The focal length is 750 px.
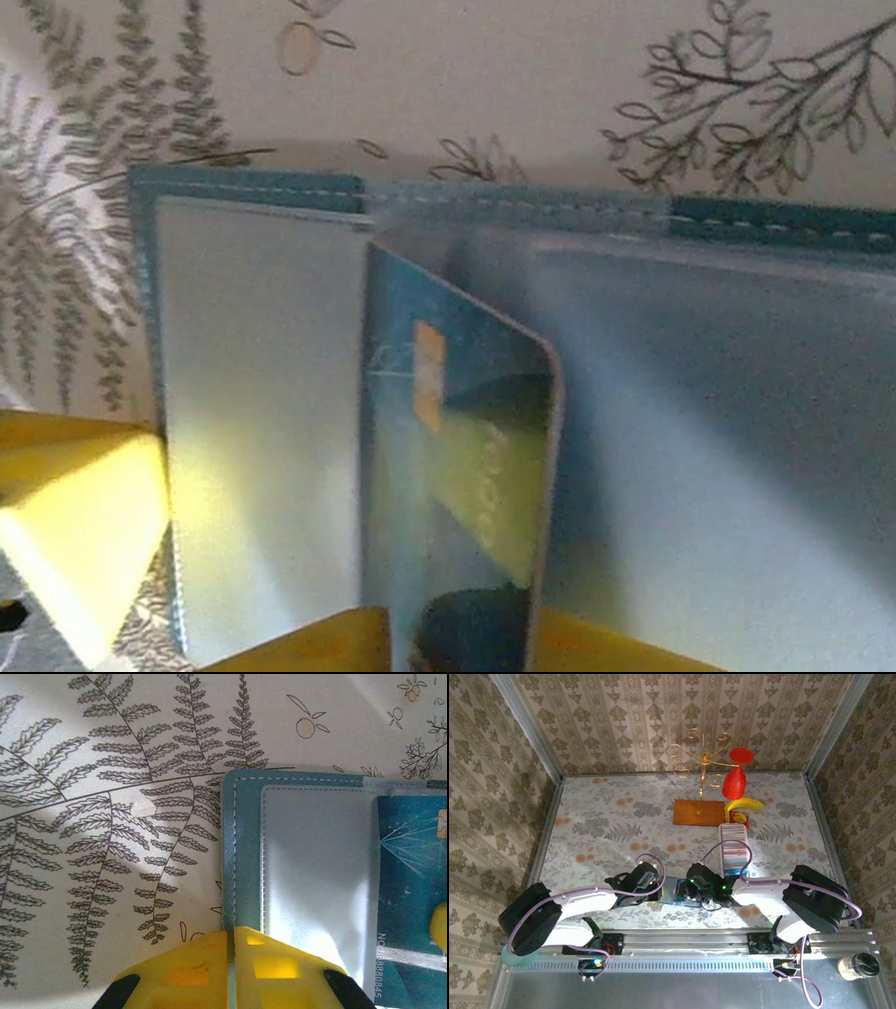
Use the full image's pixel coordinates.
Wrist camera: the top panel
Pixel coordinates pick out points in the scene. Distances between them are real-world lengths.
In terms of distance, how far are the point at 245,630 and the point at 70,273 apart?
0.088m

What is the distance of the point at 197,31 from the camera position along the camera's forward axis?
0.421 ft

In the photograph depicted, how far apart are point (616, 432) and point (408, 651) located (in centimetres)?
4.0

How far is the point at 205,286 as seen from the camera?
0.451 ft

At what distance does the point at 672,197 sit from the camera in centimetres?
8.5

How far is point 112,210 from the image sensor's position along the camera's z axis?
6.01 inches

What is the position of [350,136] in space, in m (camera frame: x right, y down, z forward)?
(-0.015, -0.030, 0.112)

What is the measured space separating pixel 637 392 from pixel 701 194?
23 mm

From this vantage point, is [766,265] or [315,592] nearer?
[766,265]

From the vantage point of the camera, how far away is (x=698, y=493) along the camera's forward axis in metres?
0.084

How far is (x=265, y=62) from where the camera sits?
120 millimetres

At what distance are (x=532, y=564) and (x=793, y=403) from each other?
0.032 meters

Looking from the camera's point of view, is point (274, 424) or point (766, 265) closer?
point (766, 265)

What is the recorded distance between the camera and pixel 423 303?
3.73 inches

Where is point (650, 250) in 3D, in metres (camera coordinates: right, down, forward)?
(0.023, -0.009, 0.084)

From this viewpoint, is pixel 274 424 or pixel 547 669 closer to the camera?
pixel 547 669

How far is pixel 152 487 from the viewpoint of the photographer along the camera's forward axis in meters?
0.147
